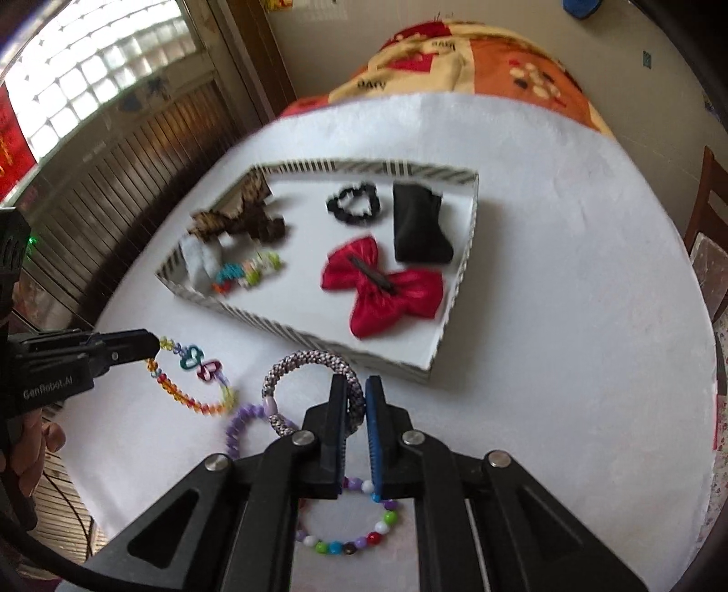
(1) Depth reading at point <536, 245>? No need to be exact.
Solution: 23 centimeters
(2) Would point <315, 100> be farther from the viewpoint than point <296, 407>? Return a boolean.
Solution: true
(3) Say the depth of point <133, 217>. No need to be exact.
Solution: 44 centimeters
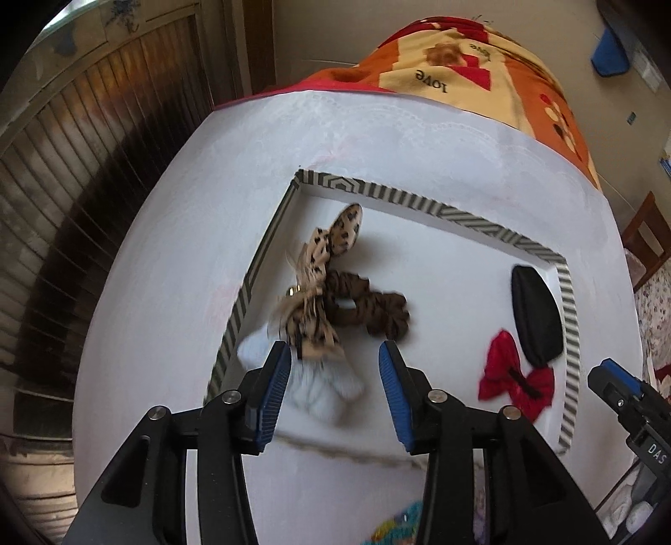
(4) Depth reading at point <449, 299>? No need to be exact.
Solution: 22 centimeters
(5) Would point <219, 232> be farther from the viewpoint than point <526, 116>? Return a boolean.
Solution: false
(6) Say the depth of point <389, 74>. No need to be exact.
Solution: 27 centimeters
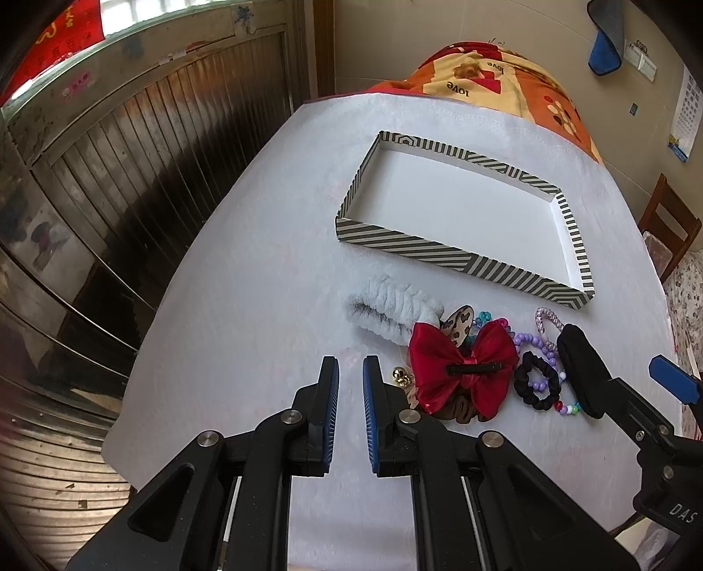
(7) Depth reading at point <300, 118>? No need to be exact.
Solution: 45 centimeters
(8) Would point <216, 181> be farther from the viewpoint than point <440, 233>? Return a boolean.
Solution: true
(9) Say the depth of point <485, 124>. No need to be exact.
Solution: 40 centimeters
